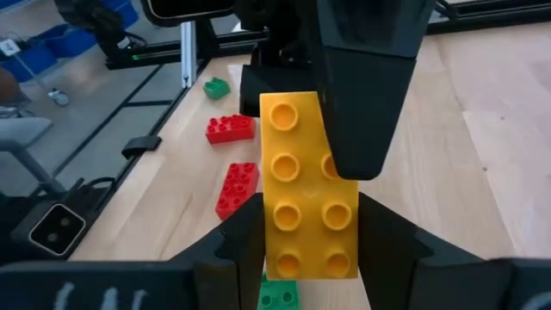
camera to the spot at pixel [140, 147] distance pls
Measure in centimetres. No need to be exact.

40 cm.

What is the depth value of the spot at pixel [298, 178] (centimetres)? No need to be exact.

9 cm.

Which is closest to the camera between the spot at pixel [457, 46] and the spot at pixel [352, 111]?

The spot at pixel [352, 111].

